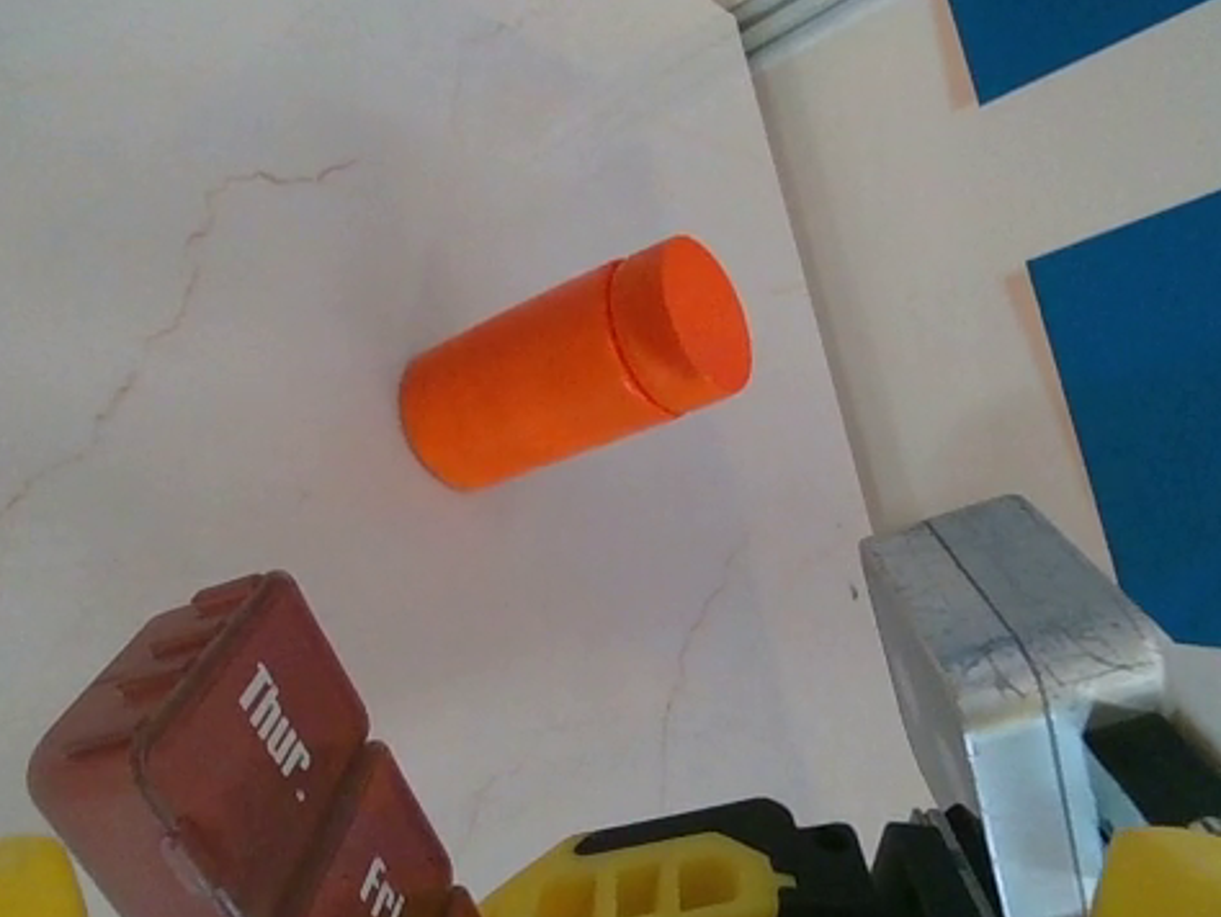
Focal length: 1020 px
The longest side of the orange bottle is approximately 118mm.
Measured from the camera, the closer of the orange bottle and the table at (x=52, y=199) is the table.
Edge to edge, the orange bottle spans 50mm.
